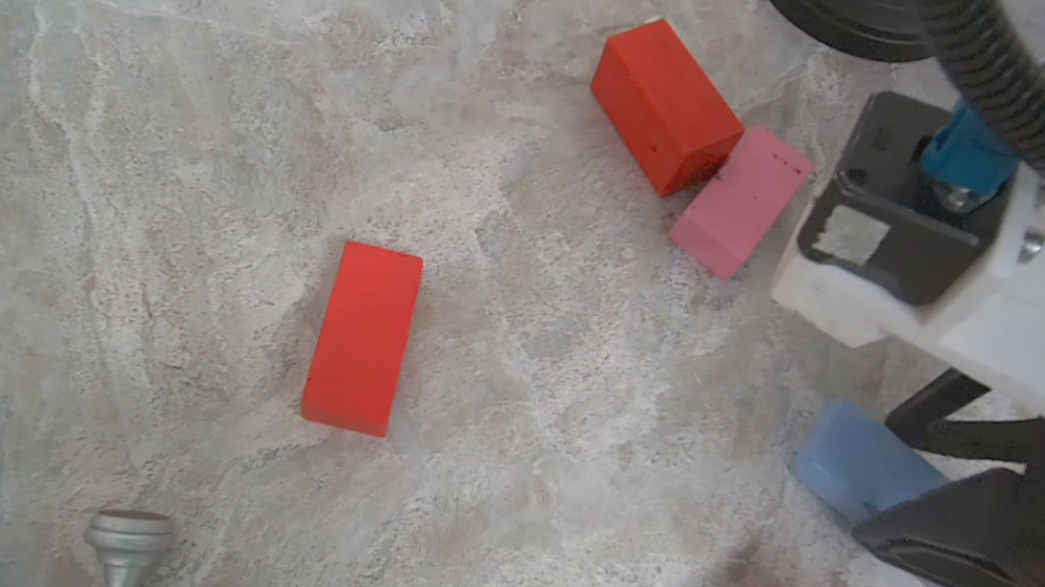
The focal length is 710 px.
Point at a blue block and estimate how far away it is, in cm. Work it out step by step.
Pixel: (854, 464)
Edge pixels: (834, 508), (893, 435)
Span in pixels = sqrt((893 - 834)^2 + (508 - 435)^2) = 94 px
Real span: about 3.0 cm
Depth = focal length * real span / span in pixels = 710 * 3.0 / 94 = 22.7 cm
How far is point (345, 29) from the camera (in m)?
0.31
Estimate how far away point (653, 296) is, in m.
0.27
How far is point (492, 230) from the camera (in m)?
0.27
